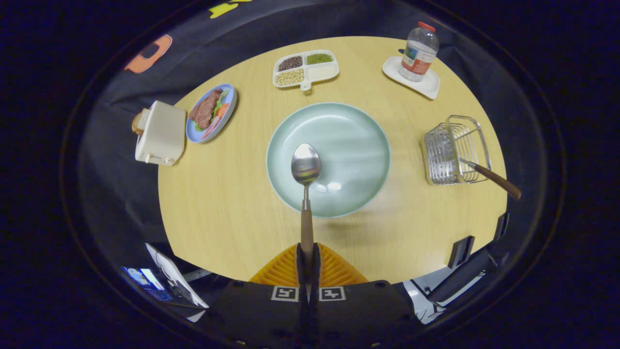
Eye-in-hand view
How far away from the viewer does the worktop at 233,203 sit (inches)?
11.9 inches
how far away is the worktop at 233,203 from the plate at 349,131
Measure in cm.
28.8 centimeters
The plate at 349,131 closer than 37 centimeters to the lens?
yes
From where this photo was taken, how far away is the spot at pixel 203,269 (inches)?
32.3 inches
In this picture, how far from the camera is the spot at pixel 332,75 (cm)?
26.8 centimeters
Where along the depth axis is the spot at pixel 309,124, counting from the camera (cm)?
27.0 centimeters
